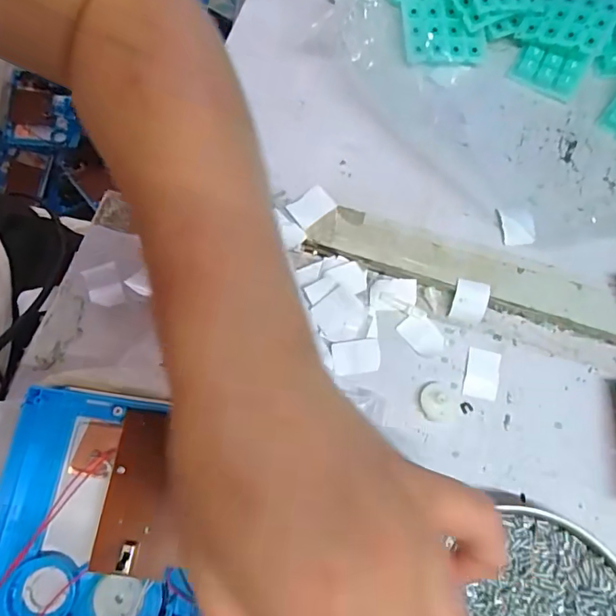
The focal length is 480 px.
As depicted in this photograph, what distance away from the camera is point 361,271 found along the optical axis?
0.307m

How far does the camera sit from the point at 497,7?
0.339 m

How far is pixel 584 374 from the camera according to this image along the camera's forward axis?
301 mm

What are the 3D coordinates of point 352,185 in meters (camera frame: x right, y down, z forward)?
(0.030, -0.082, 0.324)

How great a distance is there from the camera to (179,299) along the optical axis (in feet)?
0.567

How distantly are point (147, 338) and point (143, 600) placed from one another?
13.9 cm

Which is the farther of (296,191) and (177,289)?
(296,191)

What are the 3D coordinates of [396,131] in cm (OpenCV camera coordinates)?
(6.1, -12.3, 33.4)

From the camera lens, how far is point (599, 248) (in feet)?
1.034

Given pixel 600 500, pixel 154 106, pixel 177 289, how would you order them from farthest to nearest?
pixel 600 500 > pixel 154 106 > pixel 177 289

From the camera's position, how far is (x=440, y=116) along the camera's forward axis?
33.7 centimetres

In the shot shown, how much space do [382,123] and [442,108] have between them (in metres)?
0.044

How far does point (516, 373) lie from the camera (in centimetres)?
30.0

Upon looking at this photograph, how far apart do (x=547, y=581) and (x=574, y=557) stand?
1.9 cm

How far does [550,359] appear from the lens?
11.91 inches

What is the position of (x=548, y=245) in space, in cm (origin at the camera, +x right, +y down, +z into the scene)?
(15.7, -4.1, 31.4)

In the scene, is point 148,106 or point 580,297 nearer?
point 148,106

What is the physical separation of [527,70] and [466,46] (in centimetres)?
4.9

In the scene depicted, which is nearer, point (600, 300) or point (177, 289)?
point (177, 289)

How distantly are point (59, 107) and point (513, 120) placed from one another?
89.8cm

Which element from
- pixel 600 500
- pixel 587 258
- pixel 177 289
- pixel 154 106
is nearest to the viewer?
pixel 177 289

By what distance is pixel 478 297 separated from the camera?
0.299 m

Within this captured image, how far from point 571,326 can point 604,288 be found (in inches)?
1.33
